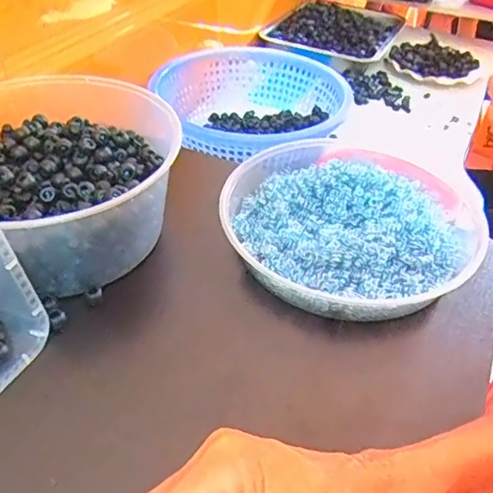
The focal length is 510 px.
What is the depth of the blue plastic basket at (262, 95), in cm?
71.9
